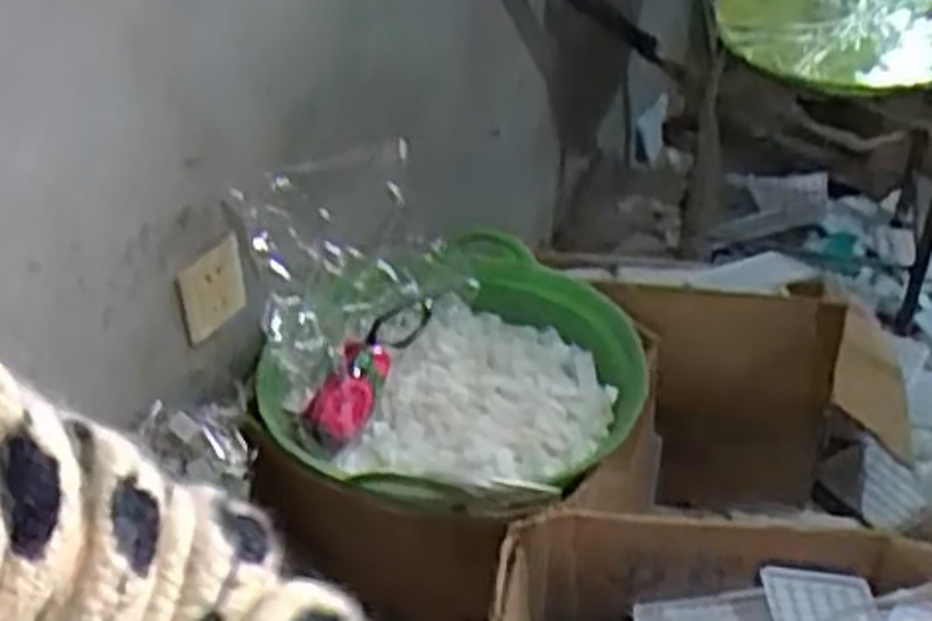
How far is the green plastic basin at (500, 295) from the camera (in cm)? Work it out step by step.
Opposite edges: (318, 475), (616, 304)
Real size ~ 35.1 cm
Size in the image = sqrt((616 - 318)**2 + (475 - 304)**2) = 344 px
Focal length ~ 1120 px
Distance from the camera = focal length * real size / size in the image = 1120 * 35.1 / 344 = 114.3 cm
